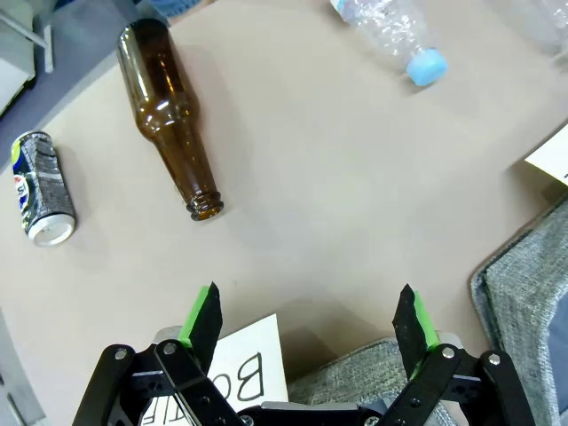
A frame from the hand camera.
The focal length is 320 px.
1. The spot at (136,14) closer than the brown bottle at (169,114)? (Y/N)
N
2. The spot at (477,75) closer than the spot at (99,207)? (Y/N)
Y
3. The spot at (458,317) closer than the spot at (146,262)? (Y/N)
Y
